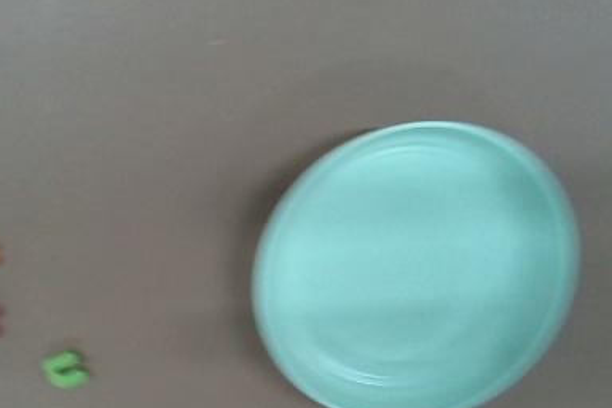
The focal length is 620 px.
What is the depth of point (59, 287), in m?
0.407
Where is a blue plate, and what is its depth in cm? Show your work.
Position in the image: (416, 270)
Endpoints: (254, 272), (576, 272)
Span in the image = 576 - 254 = 322 px
Actual span ≈ 20.5 cm
Distance from the camera = focal length * actual span / span in the image = 620 * 20.5 / 322 = 39.5 cm
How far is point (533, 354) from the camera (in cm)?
40.8
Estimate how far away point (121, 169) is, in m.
0.384
